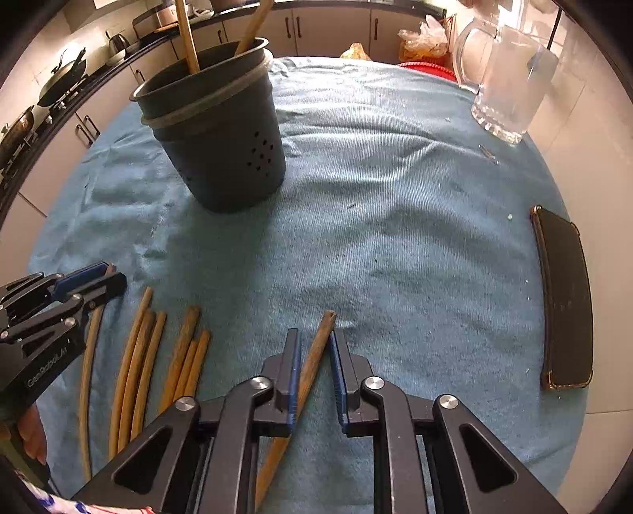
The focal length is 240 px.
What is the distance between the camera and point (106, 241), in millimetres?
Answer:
165
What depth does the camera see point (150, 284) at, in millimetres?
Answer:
147
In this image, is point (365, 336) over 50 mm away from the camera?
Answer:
yep
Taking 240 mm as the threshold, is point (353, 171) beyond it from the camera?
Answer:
nope
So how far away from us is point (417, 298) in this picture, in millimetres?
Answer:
135
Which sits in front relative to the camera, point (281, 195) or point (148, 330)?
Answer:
point (148, 330)
